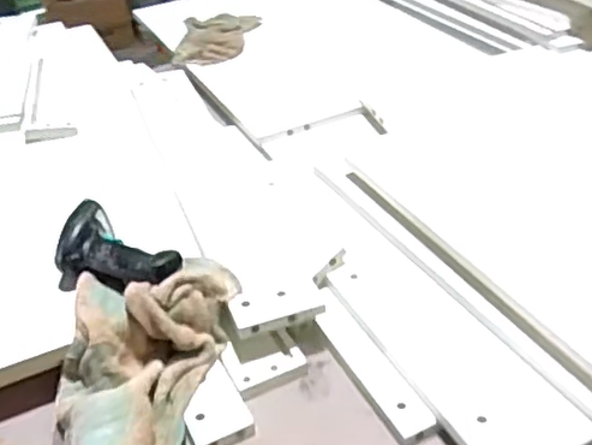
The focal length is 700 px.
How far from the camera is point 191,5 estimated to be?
1.642 m

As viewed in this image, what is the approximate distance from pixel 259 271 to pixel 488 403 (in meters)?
0.301

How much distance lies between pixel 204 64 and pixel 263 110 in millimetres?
240

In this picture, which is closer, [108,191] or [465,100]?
[108,191]

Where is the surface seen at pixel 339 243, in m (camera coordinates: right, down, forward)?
(0.054, 0.026, 0.870)

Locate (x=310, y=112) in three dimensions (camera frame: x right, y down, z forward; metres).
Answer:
(0.025, -0.189, 1.195)

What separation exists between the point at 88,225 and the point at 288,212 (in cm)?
26.9

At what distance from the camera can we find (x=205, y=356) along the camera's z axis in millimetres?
758

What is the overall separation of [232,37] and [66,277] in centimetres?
73.6

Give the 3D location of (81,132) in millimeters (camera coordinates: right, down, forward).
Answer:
(-336, -140, 1102)

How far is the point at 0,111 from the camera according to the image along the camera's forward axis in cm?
113.5

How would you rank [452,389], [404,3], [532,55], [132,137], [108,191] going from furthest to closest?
[404,3]
[532,55]
[132,137]
[108,191]
[452,389]

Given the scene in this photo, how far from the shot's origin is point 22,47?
4.469ft

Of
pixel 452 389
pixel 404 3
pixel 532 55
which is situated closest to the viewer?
pixel 452 389

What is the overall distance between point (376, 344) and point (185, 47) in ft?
2.860

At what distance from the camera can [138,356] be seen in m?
0.762

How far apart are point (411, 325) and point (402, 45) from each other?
77.3 centimetres

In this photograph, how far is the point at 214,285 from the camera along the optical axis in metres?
0.769

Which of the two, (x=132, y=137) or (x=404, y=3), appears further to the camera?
(x=404, y=3)

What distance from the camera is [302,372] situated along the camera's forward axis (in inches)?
29.97

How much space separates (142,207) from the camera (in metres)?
0.957

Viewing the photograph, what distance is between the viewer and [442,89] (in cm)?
120.6
